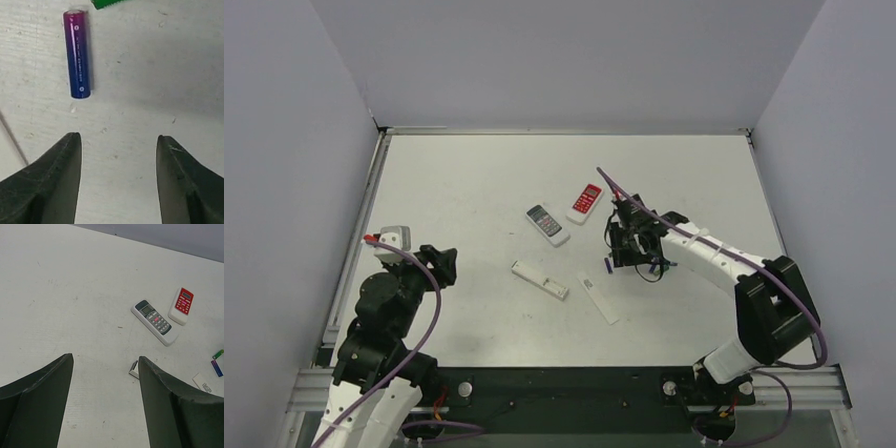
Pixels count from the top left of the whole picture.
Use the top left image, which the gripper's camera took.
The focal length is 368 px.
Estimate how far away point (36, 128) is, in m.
0.204
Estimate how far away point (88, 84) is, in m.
0.184
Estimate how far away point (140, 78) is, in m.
0.187
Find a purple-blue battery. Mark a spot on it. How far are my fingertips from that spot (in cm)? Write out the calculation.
Where the fingertips would meet: at (117, 142), depth ≈ 14.9 cm
Purple-blue battery: at (76, 53), depth ≈ 17.5 cm
Ahead = object depth − fingertip depth = 17.5 − 14.9 = 2.6 cm
Right of the fingertips ≈ -2.0 cm
Down from the fingertips ≈ -3.9 cm
Total distance = √(ahead² + right² + down²) = √(2.6² + (-2.0)² + (-3.9)²) = 5.1 cm
